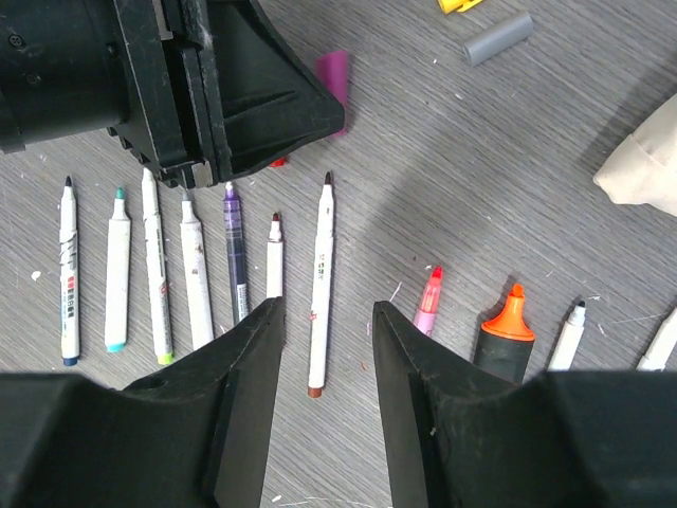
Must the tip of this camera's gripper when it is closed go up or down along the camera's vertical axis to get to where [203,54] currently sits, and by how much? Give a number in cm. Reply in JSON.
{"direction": "up", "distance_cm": 8.4}

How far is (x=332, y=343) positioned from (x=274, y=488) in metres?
0.119

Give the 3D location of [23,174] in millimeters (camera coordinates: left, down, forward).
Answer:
(213, -58, 284)

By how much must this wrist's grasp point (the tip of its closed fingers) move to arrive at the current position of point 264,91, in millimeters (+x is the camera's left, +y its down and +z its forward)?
(26, -87, 21)

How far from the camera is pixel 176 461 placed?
0.057 meters

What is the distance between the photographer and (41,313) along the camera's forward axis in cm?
30.4

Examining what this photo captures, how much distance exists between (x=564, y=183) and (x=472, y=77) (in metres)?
0.071

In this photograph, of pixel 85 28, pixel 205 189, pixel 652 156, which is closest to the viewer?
pixel 85 28

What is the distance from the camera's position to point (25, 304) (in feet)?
1.005

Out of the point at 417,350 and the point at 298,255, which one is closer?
the point at 417,350

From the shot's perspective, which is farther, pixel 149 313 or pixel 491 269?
pixel 149 313

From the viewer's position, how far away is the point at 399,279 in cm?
23.7

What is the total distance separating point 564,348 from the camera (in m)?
0.216

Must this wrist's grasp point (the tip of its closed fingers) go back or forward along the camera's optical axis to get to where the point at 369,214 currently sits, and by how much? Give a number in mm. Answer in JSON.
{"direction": "forward", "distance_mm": 85}

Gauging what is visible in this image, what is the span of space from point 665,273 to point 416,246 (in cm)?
12.4

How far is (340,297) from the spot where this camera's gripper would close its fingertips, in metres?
0.099

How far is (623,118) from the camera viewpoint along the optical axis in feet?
0.646

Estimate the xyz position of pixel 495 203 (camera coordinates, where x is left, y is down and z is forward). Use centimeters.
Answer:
(-8.6, -2.9, 21.8)

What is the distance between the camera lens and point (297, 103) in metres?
0.184

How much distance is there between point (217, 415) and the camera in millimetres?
67

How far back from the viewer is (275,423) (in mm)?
275

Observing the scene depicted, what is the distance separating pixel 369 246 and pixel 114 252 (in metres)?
0.166

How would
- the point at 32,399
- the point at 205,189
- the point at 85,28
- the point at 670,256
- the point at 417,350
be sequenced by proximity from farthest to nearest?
the point at 205,189, the point at 670,256, the point at 85,28, the point at 417,350, the point at 32,399

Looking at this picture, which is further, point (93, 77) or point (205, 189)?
point (205, 189)

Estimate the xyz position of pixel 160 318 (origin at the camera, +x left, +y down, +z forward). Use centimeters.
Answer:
(11.3, 3.9, 27.0)

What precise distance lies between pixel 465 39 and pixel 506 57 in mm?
22

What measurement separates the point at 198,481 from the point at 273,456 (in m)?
0.239
